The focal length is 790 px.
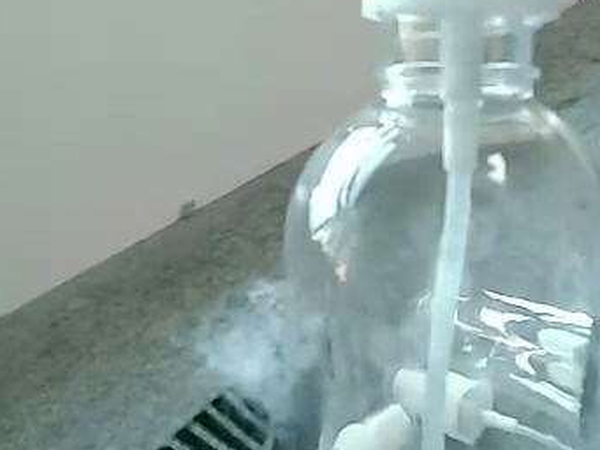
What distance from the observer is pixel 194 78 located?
1.639ft

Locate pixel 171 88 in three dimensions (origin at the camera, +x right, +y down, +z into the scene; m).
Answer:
(-0.078, -0.083, 0.494)

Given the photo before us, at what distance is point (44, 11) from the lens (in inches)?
17.50

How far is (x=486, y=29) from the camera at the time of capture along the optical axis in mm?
96

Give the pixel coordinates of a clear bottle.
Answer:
(447,319)

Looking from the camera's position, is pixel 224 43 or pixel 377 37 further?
pixel 377 37

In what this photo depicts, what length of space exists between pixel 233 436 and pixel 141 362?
290 millimetres

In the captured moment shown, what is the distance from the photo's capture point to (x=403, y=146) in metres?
0.096

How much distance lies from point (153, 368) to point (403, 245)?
0.302m

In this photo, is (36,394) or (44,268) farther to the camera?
(44,268)

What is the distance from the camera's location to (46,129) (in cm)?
46.1

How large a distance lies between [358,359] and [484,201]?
27 mm

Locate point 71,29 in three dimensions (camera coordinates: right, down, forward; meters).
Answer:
(-0.126, -0.109, 0.454)

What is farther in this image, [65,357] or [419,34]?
[65,357]

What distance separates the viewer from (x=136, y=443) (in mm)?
337

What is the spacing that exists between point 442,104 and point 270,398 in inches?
1.84

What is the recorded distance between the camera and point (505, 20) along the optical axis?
0.096m

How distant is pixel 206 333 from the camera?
0.393 metres
